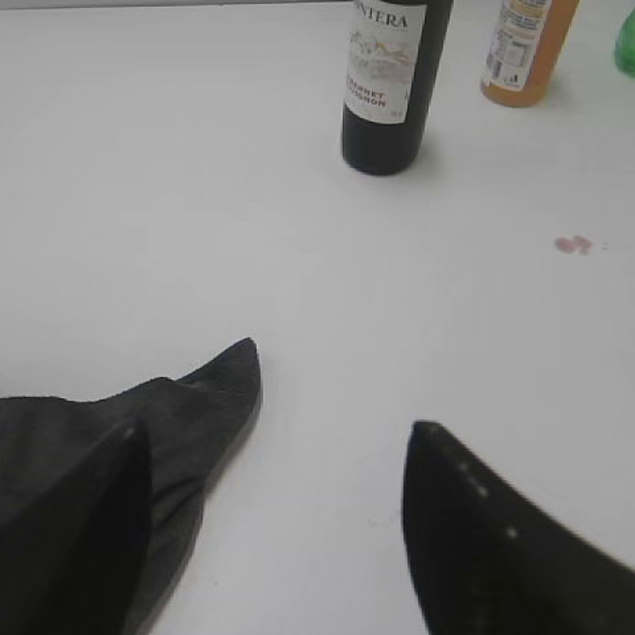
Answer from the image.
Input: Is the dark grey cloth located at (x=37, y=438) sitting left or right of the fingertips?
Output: Left
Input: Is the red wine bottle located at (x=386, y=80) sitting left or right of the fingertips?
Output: Right
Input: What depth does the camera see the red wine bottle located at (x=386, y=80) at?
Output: 39.0 centimeters
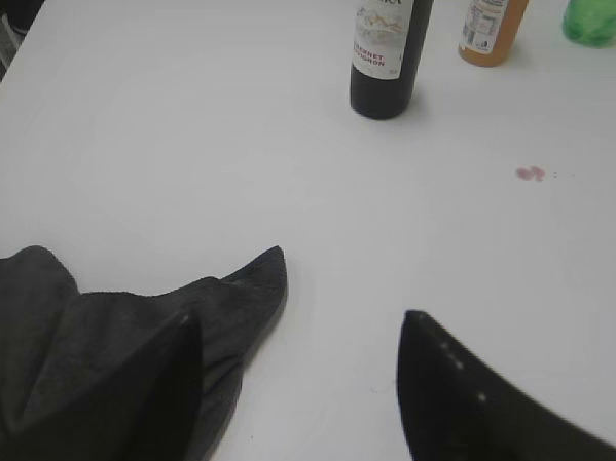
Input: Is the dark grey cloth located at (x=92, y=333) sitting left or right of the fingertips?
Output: Left
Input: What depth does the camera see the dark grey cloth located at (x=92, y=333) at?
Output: 29.7 centimeters
